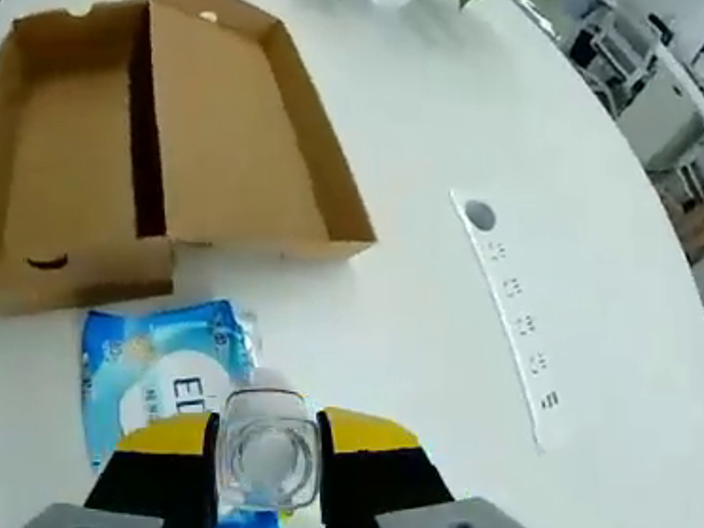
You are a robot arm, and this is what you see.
extra camera distance the spot at (x=568, y=299) compared to the spot at (x=116, y=129) (centimeters): 10
the spot at (x=70, y=150)/the spot at (x=12, y=443) farther from lens: spot at (x=70, y=150)
the spot at (x=86, y=86) depth value (centimeters): 33
Euclidean the spot at (x=568, y=299)–the spot at (x=8, y=517) (centimeters): 58
